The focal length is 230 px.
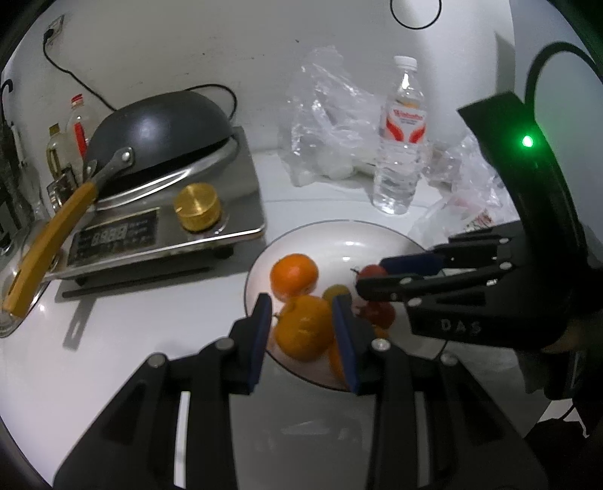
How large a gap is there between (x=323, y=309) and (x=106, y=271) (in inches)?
10.27

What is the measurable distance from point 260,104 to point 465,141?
459mm

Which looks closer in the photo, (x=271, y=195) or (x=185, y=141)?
(x=185, y=141)

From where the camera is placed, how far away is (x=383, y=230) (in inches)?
9.27

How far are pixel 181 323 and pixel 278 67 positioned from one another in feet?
1.85

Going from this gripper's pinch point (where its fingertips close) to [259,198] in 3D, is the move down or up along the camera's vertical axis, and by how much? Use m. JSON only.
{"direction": "up", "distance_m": 0.077}

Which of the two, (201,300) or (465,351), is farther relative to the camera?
(201,300)

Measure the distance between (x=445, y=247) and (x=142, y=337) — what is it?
0.904 ft

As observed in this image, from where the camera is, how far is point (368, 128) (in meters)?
0.30

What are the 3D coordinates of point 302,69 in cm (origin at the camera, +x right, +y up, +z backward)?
(0.5, 31.0, -32.4)

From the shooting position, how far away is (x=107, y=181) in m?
0.21

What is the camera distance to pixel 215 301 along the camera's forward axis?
0.679 feet

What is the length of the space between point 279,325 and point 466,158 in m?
0.36

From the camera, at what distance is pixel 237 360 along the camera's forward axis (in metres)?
0.07

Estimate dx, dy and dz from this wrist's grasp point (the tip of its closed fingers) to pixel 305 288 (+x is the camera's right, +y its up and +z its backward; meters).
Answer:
(0.005, -0.002, -0.054)

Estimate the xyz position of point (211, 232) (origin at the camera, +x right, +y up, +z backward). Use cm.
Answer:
(-7.3, 1.0, -18.3)

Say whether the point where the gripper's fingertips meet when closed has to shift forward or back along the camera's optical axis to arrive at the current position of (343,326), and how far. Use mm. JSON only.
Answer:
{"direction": "back", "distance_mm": 39}

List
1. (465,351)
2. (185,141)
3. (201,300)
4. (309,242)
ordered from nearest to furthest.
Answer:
(465,351) < (201,300) < (309,242) < (185,141)

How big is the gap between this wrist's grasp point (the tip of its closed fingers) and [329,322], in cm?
2.5

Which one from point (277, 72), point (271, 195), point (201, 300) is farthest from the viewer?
point (277, 72)

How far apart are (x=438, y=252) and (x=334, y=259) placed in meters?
0.11

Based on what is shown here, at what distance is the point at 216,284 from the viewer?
8.84 inches

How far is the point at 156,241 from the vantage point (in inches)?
6.89

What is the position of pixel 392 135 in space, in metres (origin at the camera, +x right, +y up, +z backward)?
(0.117, 0.136, -0.251)

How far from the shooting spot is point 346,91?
274 mm

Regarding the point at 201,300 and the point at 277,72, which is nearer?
the point at 201,300

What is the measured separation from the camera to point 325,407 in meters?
0.13
